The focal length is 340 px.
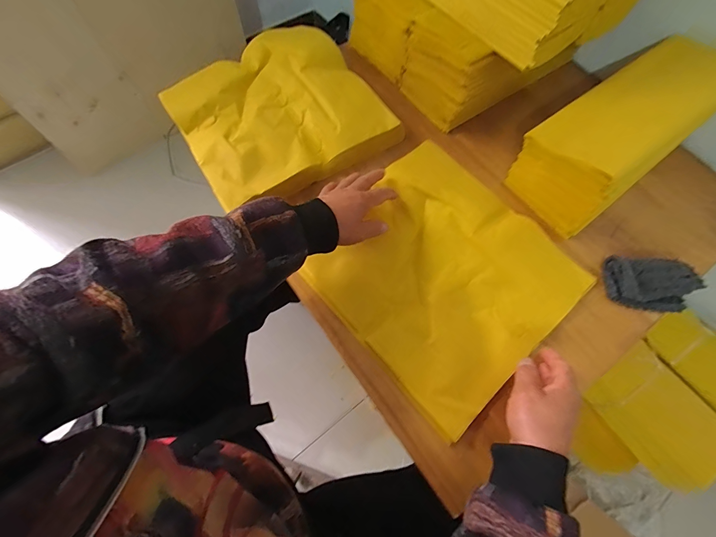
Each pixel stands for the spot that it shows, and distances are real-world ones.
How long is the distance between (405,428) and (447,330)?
12.5 centimetres

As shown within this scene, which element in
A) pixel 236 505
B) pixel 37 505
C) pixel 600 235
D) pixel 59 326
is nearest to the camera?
pixel 37 505

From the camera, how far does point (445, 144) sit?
21.62 inches

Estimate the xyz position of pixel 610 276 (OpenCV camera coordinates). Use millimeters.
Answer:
(347, 11, 470)

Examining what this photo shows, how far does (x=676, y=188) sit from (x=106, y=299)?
0.762 meters

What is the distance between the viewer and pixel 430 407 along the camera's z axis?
39.3 cm

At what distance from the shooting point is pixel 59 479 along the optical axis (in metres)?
0.184

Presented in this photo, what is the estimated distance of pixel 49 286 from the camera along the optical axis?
0.225 m

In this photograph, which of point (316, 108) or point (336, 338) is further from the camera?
point (316, 108)

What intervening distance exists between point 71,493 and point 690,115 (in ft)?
2.193

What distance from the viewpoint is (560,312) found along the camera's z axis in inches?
17.42

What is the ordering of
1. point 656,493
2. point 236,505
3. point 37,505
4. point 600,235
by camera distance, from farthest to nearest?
point 656,493 → point 600,235 → point 236,505 → point 37,505

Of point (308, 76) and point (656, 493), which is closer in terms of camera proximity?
point (308, 76)

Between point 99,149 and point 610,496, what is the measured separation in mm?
1554

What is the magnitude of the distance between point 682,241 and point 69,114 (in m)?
1.277

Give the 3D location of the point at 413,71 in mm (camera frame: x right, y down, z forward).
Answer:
(88, -315, 549)

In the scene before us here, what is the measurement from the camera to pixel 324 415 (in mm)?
817

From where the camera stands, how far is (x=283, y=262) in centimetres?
34.4

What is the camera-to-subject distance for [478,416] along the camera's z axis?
0.396 metres

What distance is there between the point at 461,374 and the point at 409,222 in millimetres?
207

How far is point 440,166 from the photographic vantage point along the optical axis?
50.1 centimetres

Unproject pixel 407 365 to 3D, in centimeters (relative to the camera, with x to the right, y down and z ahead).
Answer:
(6.0, 11.6, 41.1)

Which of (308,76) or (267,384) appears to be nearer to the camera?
(308,76)
